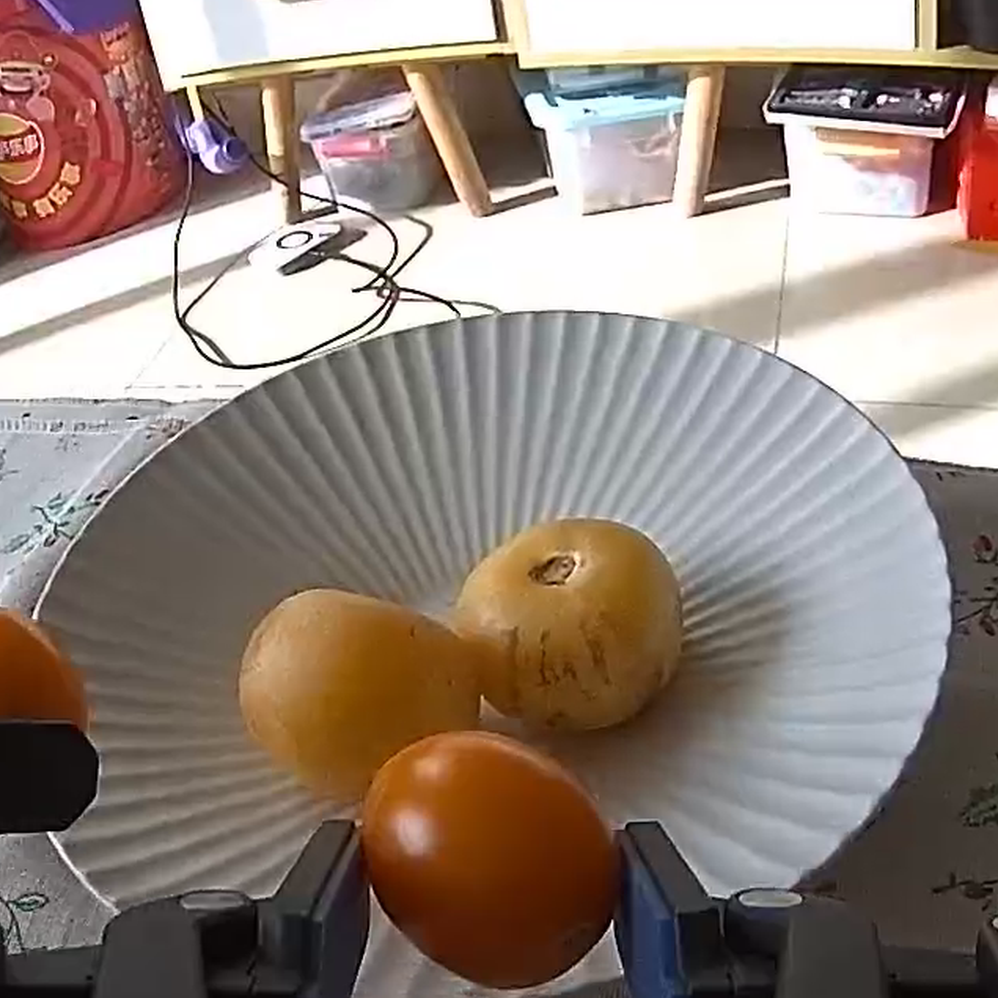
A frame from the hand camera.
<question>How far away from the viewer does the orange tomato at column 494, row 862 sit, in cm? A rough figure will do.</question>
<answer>13 cm</answer>
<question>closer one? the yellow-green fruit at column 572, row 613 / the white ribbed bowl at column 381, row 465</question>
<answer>the yellow-green fruit</answer>
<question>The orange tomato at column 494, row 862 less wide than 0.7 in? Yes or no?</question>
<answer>no</answer>
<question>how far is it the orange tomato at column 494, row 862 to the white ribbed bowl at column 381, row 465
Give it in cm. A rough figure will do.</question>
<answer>20 cm</answer>
